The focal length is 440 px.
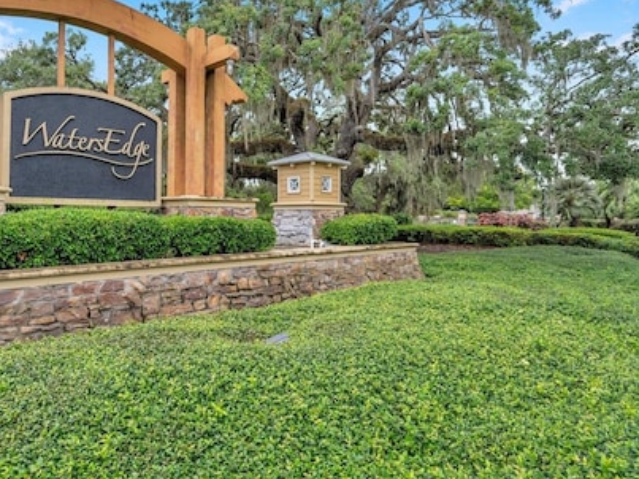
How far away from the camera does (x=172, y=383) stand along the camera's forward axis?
2.53 meters

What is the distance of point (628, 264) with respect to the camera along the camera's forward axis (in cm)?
942

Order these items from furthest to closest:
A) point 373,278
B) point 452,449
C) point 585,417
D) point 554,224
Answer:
1. point 554,224
2. point 373,278
3. point 585,417
4. point 452,449

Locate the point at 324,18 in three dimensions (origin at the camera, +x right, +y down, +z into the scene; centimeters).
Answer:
(7, -481, 940)

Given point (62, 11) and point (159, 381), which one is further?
point (62, 11)

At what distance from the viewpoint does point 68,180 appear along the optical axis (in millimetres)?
4900

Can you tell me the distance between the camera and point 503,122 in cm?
955

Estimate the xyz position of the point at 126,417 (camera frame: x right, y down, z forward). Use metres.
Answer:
(-0.98, 0.89, 2.18)

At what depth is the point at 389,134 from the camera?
42.3 ft

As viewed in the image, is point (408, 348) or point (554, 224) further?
point (554, 224)

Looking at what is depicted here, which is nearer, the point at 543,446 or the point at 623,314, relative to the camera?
the point at 543,446

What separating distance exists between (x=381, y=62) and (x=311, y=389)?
34.5 feet

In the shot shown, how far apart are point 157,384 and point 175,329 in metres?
1.41

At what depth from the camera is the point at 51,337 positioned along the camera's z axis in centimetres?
368

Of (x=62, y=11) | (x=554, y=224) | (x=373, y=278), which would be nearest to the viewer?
(x=62, y=11)

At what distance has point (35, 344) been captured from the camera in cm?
331

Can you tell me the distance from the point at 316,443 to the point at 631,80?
46.6 ft

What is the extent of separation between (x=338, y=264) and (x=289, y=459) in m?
4.88

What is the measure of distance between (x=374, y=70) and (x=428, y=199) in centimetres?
429

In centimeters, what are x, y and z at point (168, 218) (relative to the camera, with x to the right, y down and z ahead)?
(-182, -26, 510)

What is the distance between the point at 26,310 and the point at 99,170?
2.17 meters

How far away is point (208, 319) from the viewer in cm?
444

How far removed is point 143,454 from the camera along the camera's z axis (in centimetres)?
199
